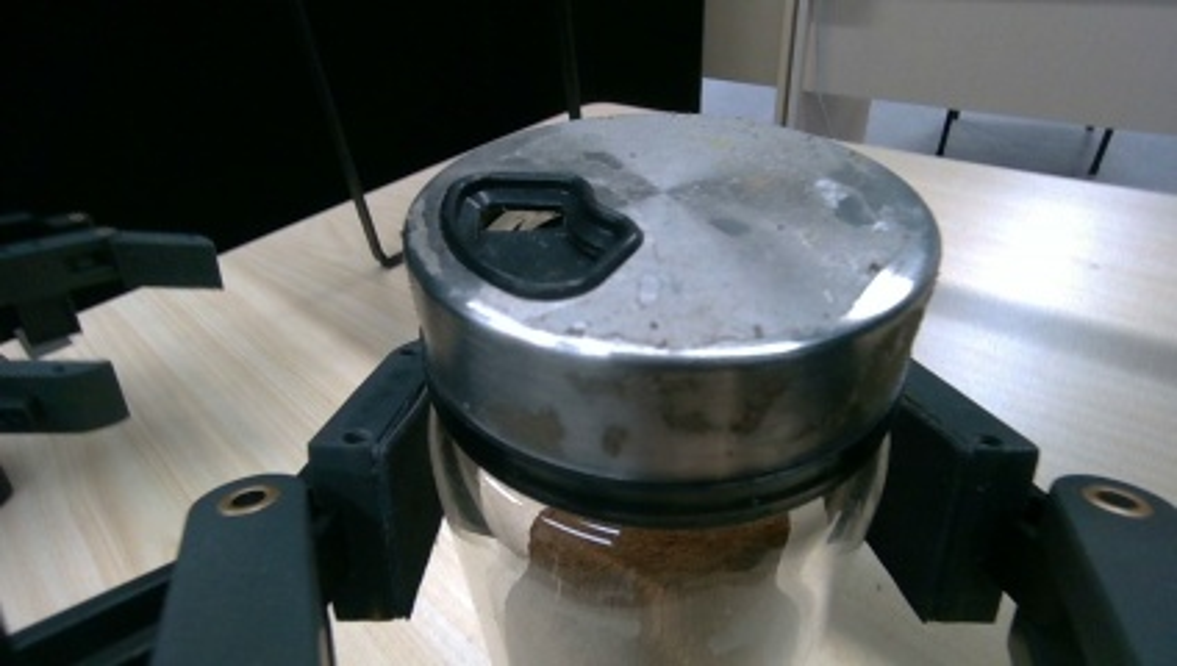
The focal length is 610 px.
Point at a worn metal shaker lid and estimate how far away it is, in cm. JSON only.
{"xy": [673, 265], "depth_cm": 6.0}
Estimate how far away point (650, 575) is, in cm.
6.4
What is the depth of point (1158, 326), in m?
0.289
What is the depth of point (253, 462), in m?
0.266
